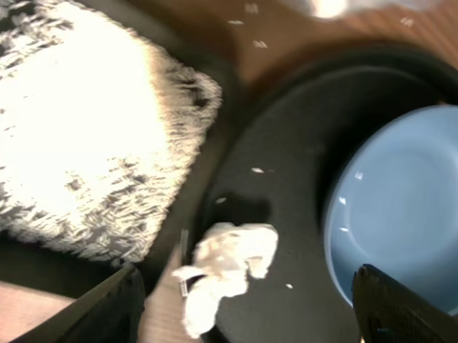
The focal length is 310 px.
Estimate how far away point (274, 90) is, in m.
0.25
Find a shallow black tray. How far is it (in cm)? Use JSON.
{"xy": [358, 89], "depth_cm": 27.8}
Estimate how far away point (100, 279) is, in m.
0.23
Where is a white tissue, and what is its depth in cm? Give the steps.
Position in the image: (235, 249)
Edges: (185, 302), (266, 224)
Size in pixels = √((266 − 185)² + (302 − 224)²) = 112 px
Actual size ≈ 9.0 cm
Distance from the camera = focal length × actual size ÷ size in pixels = 310 × 9.0 ÷ 112 = 24.9 cm
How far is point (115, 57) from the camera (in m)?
0.21
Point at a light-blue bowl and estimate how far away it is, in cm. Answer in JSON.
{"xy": [426, 214], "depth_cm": 33.4}
